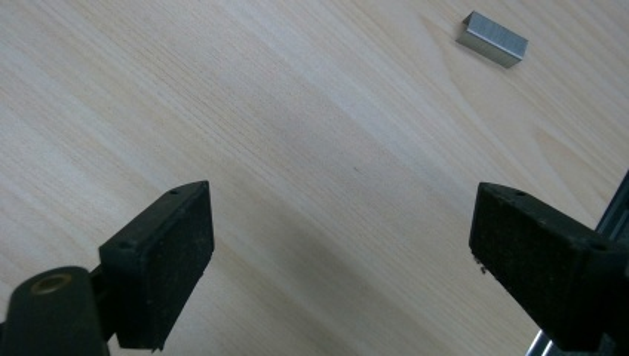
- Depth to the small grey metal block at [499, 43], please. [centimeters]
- 16.3 cm
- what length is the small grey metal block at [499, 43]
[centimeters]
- 3.4 cm
